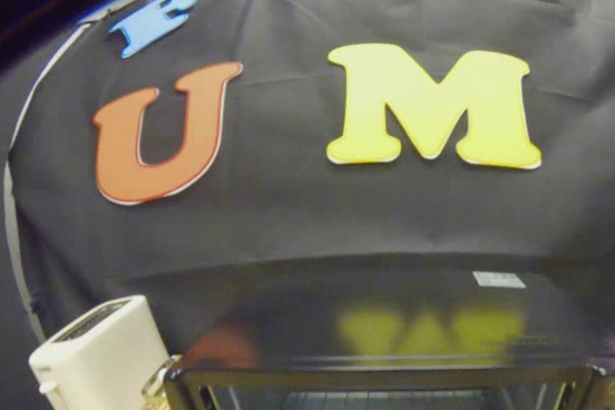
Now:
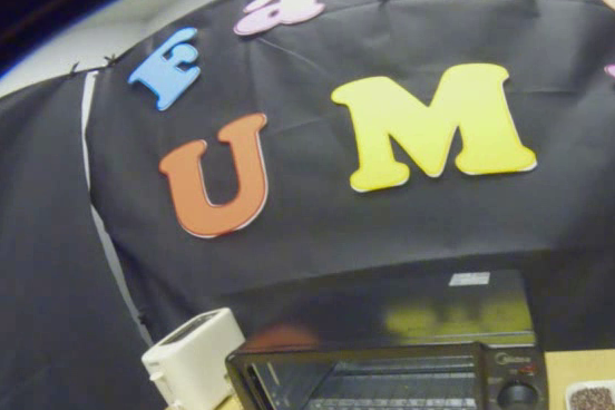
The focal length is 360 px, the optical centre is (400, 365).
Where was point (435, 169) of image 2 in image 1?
[431, 151]
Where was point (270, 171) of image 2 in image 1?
[227, 127]
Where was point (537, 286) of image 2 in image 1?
hidden
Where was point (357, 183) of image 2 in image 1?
[335, 152]
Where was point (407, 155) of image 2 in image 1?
[402, 130]
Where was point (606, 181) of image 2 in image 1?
[606, 192]
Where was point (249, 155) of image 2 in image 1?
[206, 107]
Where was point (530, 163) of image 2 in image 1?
[535, 161]
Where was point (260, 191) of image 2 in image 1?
[208, 150]
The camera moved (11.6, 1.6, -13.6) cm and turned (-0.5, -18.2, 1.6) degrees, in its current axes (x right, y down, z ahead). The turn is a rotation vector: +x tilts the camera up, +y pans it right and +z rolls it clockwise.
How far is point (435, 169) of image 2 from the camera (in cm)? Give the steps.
Match in image 1: (431, 151)
Lens distortion: too large to triangulate
Depth by eye ≈ 56.6 cm
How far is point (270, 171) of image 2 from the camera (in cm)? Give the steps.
Match in image 1: (227, 127)
Lens distortion: too large to triangulate
Depth by eye ≈ 61.3 cm
